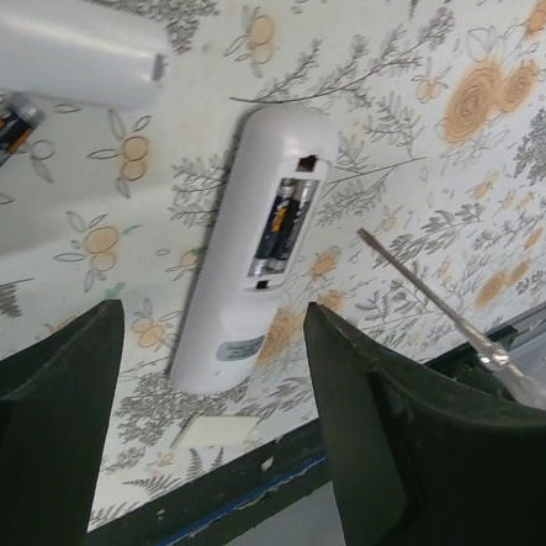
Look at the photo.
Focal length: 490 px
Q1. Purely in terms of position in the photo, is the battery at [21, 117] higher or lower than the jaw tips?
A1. higher

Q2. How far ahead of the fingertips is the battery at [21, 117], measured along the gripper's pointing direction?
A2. 33 mm

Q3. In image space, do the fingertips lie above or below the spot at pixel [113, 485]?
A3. above

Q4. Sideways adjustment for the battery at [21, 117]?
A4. left by 54 mm

